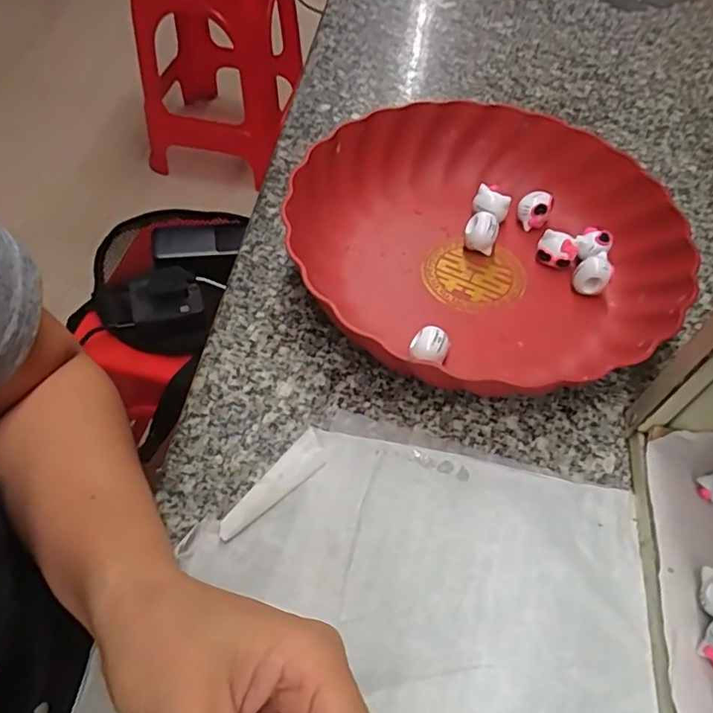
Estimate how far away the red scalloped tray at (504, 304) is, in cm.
35.7
